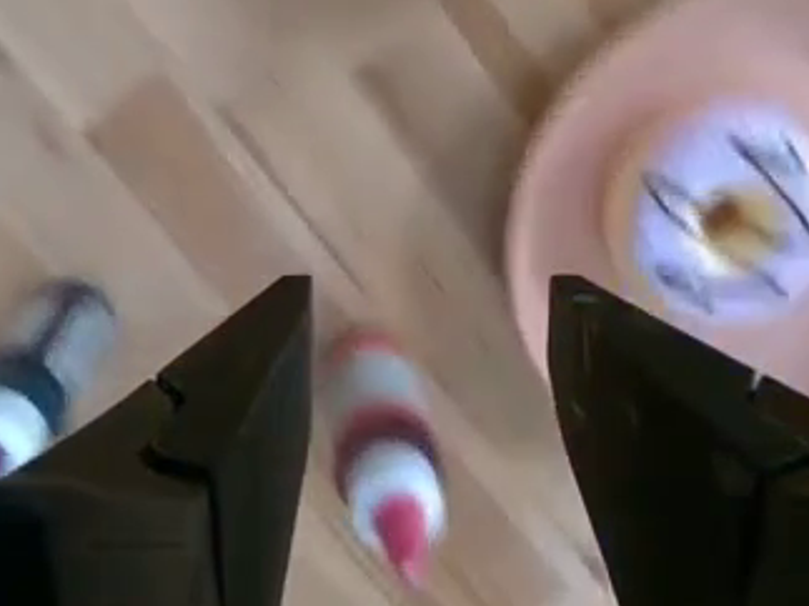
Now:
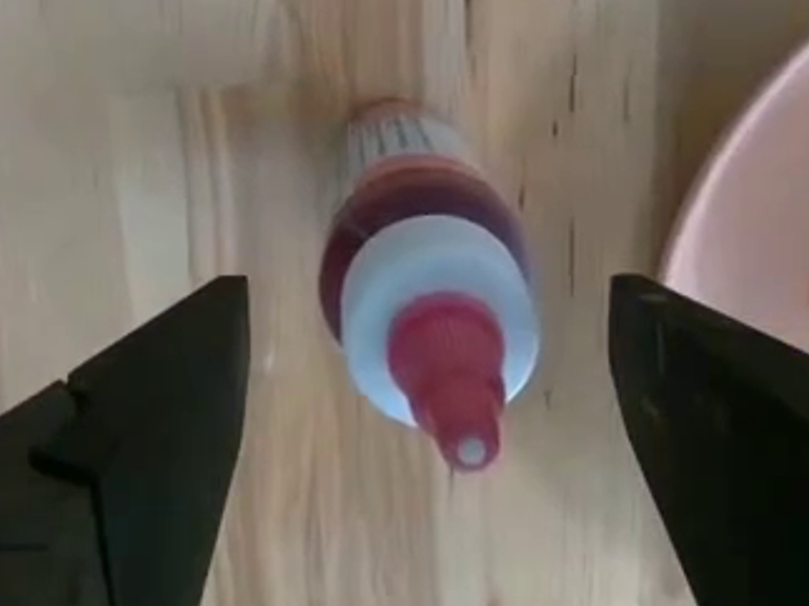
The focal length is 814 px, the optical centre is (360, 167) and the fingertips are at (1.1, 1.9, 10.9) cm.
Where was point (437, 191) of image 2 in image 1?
[386, 418]
